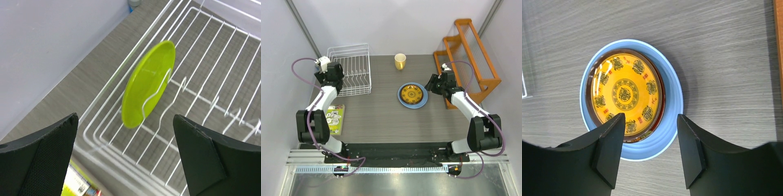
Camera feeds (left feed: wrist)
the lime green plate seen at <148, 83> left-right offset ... Right 0.032 metres.
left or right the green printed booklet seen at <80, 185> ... Left.
